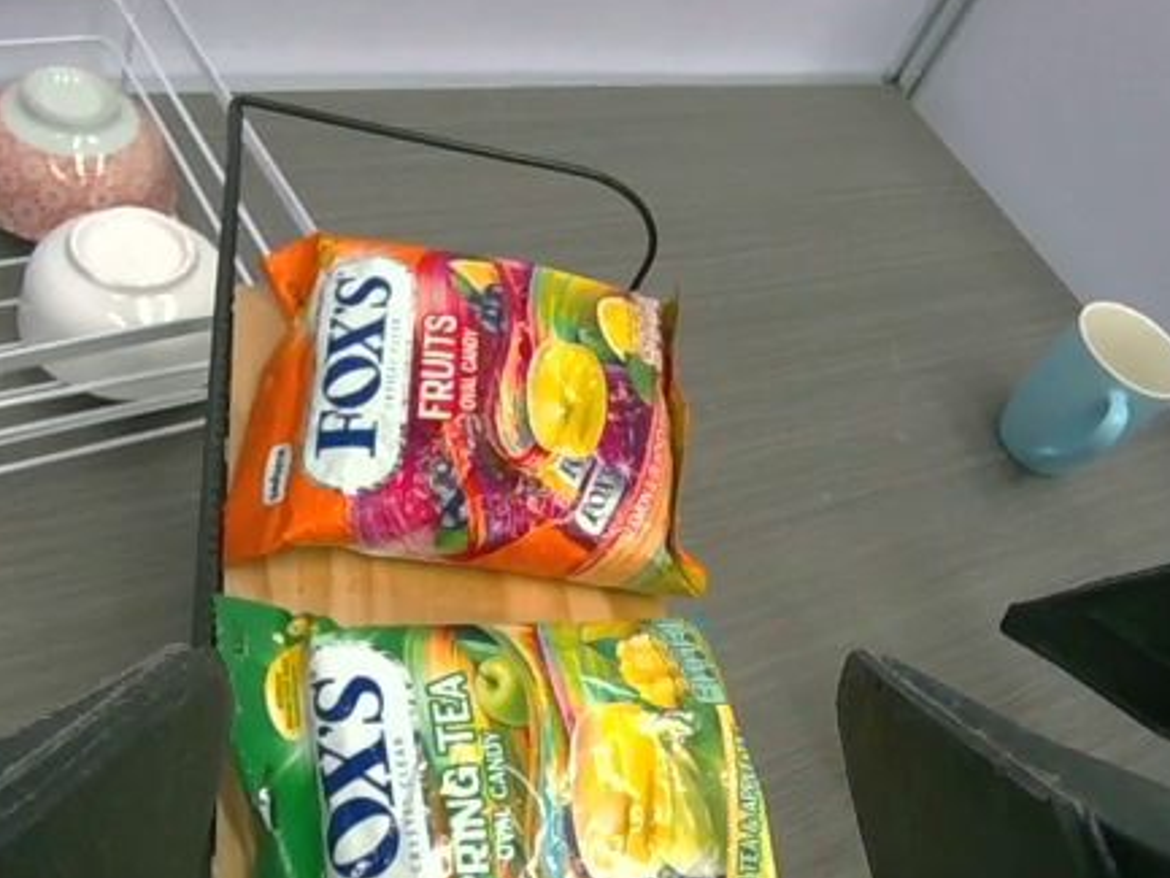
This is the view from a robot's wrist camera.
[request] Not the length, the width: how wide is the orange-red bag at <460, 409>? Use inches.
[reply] 6.0
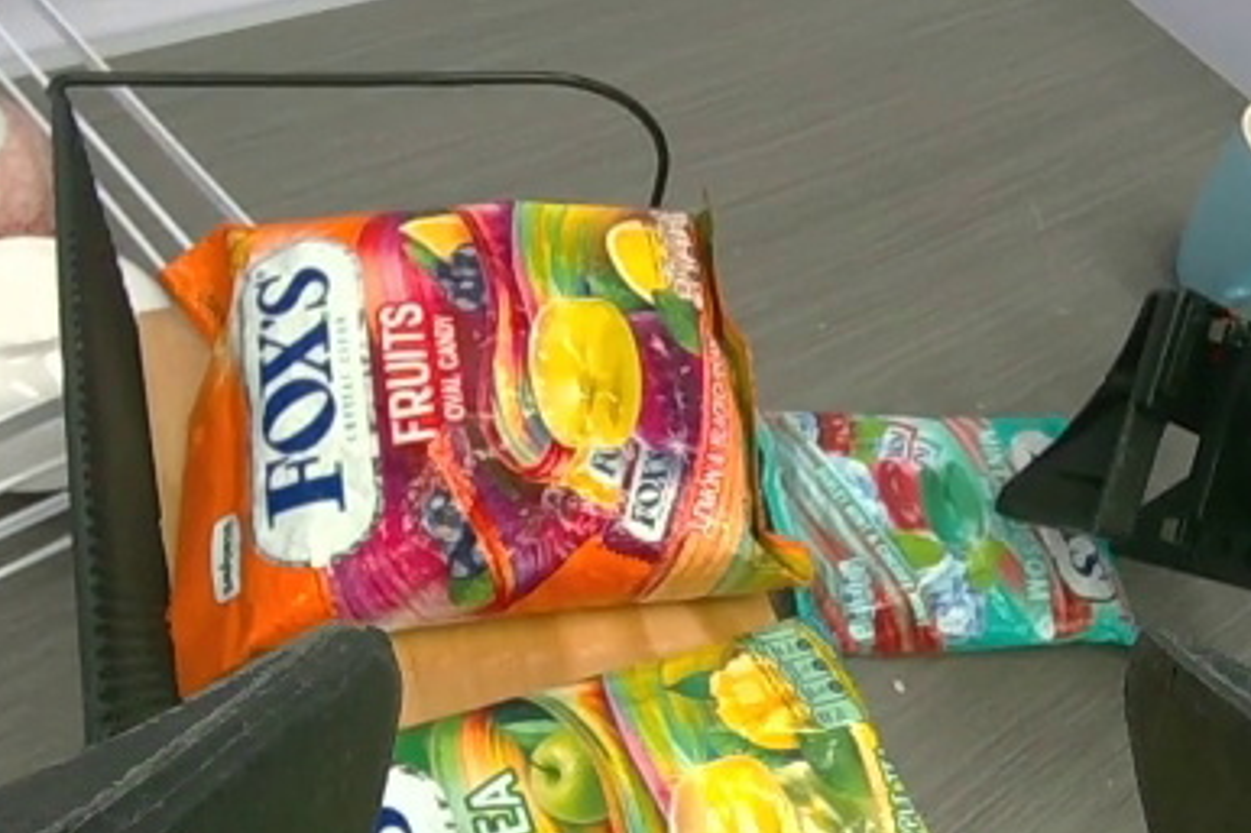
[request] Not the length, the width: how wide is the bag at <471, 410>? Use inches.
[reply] 6.0
